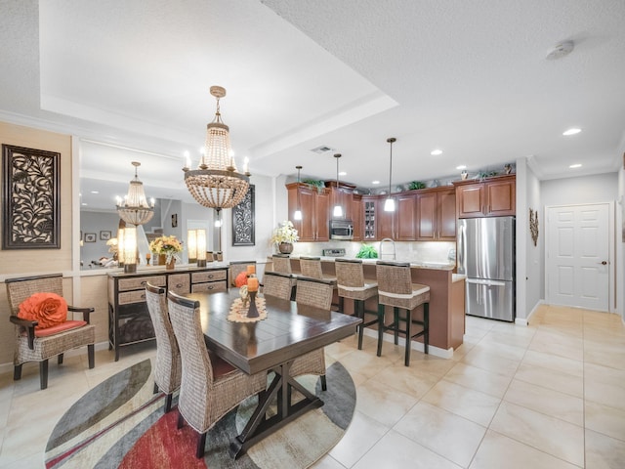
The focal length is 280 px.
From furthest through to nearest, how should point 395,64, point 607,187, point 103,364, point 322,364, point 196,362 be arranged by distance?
point 607,187, point 103,364, point 322,364, point 395,64, point 196,362

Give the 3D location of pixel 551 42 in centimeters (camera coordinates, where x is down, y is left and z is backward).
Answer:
(-124, -154, -179)

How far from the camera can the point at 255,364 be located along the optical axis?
4.83ft

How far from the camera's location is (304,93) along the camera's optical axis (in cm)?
275

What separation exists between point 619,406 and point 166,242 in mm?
4831

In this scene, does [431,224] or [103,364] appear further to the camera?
[431,224]

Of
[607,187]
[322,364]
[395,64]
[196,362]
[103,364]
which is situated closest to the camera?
[196,362]

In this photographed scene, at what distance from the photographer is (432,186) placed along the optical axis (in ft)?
20.1

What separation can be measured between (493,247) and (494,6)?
400 cm

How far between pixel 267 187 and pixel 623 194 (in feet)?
18.3

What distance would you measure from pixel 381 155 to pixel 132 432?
4216mm

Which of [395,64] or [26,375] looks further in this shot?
[26,375]

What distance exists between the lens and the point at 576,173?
5.28 meters

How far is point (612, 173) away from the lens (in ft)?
16.7

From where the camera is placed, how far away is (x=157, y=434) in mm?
1924

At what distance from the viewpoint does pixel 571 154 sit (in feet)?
13.8

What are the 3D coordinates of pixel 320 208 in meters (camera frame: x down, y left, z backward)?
(-0.54, -0.17, -5.81)

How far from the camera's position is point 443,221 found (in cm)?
566

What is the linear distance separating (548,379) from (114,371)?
4329mm

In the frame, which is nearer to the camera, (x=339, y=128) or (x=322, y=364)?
(x=322, y=364)

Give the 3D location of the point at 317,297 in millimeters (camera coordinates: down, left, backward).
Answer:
(574, -49, -2533)

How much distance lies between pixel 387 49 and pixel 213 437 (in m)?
2.88

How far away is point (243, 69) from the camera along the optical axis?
2.37 metres
